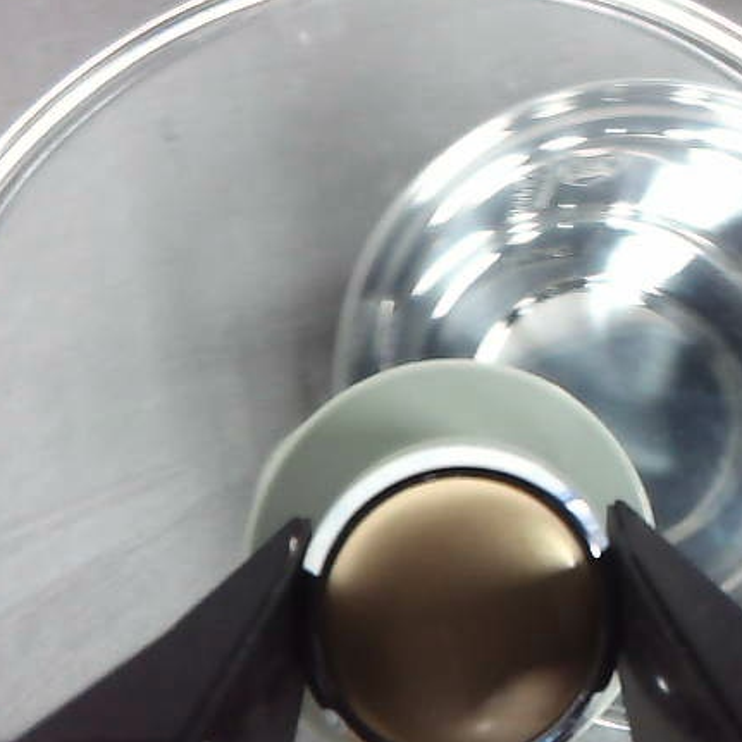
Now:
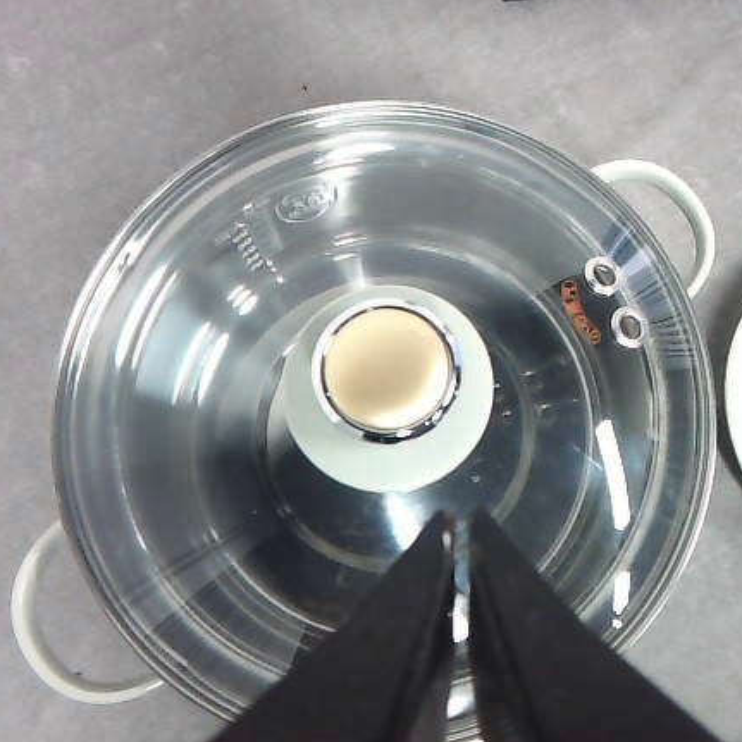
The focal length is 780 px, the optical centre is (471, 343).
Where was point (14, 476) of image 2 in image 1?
[221, 366]
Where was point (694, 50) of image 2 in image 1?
out of view
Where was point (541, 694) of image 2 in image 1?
on the gripper
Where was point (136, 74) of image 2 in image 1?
[409, 11]
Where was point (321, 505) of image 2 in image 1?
hidden
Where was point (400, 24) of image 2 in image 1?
hidden
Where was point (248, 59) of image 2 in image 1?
[517, 19]
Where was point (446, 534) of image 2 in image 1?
on the gripper
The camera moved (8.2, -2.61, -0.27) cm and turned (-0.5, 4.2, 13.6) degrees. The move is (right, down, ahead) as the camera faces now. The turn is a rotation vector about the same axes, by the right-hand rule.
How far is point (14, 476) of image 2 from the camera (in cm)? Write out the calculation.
In image 1: (221, 366)
Lens distortion: small
Without the rotation = (221, 366) rotated by (0.5, -4.2, -13.6) degrees = (169, 426)
Parallax in x = 169 - 14 = 155 px
Pixels from centre = 169 - 471 = -302 px
Depth = (focal length * move right - pixels from centre * move ahead) / parallax = (780 * 8.2 - (-302) * (-0.27)) / 155 = (6396 - 81.54) / 155 = 6314.46 / 155 = 40.7 cm
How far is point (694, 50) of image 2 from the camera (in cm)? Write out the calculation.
In image 1: out of view, so can't triangulate
Estimated depth ≈ 50.7 cm
